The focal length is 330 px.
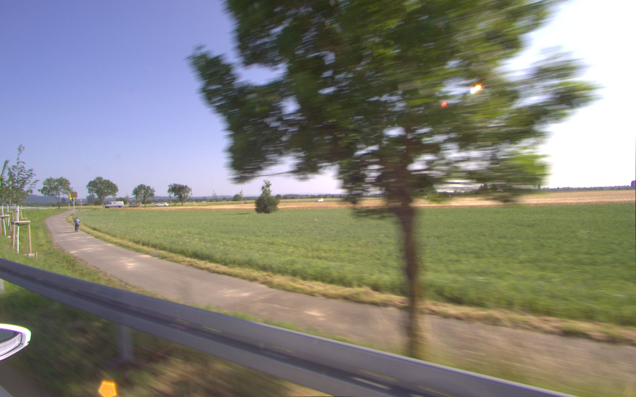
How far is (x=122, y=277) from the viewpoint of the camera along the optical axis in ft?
45.1

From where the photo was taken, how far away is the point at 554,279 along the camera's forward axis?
11083 millimetres

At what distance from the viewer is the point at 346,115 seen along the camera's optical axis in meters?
3.50

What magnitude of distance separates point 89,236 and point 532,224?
41370 mm

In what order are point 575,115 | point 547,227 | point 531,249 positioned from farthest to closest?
1. point 547,227
2. point 531,249
3. point 575,115

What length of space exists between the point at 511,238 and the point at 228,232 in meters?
21.3

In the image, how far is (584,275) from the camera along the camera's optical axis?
457 inches

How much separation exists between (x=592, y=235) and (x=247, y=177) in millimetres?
26060

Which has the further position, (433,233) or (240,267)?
(433,233)

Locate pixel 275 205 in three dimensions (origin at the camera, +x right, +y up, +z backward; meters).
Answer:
(-8.50, -0.13, -63.94)

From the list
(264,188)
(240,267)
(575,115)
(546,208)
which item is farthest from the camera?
(264,188)

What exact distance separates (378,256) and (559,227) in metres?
19.3

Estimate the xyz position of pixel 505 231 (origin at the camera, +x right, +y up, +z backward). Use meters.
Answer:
(14.00, -1.92, -24.28)

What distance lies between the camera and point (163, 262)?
17.3 m

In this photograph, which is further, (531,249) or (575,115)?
(531,249)

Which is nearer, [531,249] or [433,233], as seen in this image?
[531,249]

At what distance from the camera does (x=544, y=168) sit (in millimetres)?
3831

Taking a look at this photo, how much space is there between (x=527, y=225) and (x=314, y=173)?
101 ft

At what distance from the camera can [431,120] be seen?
8.95 ft

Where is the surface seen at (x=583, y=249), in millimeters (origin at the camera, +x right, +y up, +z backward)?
(13022, -2115, -15960)

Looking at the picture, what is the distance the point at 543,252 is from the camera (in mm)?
15259

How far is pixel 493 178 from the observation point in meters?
3.87

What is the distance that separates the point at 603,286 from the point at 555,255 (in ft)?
15.8
